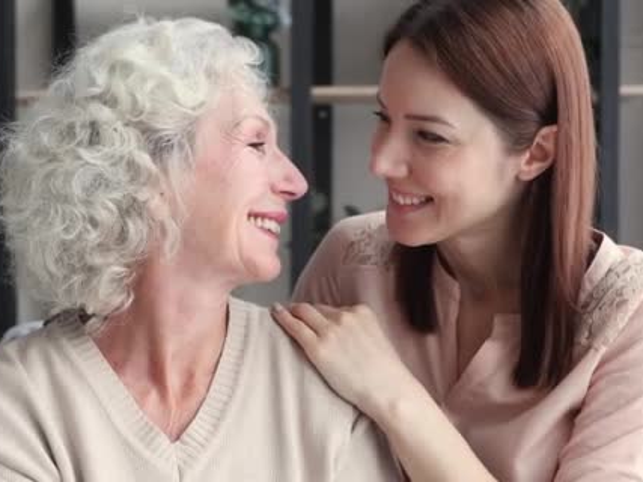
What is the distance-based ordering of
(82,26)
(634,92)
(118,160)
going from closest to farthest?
(118,160), (634,92), (82,26)

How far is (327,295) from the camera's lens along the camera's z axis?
1679 mm

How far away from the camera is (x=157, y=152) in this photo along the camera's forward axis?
1.28 m

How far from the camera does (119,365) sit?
136 centimetres

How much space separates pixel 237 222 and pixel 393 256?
15.8 inches

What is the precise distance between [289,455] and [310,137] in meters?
1.50

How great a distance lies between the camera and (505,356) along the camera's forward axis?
1492 mm

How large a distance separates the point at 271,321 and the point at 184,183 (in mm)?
243

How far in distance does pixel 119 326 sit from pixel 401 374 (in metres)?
0.35

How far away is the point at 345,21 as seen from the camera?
3.22m

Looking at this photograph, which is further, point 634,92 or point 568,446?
point 634,92

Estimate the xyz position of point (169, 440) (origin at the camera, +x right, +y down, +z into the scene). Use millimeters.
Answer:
(-180, 236, 1311)

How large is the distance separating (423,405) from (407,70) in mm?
431

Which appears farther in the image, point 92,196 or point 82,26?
point 82,26

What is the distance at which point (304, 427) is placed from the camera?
1351 millimetres

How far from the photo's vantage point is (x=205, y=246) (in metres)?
1.30

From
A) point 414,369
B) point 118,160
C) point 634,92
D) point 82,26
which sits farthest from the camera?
point 82,26

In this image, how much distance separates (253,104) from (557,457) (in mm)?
597

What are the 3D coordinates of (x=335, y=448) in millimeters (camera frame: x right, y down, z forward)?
(16, 250, 1333)

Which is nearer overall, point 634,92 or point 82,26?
point 634,92

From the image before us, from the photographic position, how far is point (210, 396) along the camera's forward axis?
135cm

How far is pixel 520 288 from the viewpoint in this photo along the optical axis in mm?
1529

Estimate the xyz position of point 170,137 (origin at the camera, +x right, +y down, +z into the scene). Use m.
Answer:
(-0.17, -0.12, 1.28)
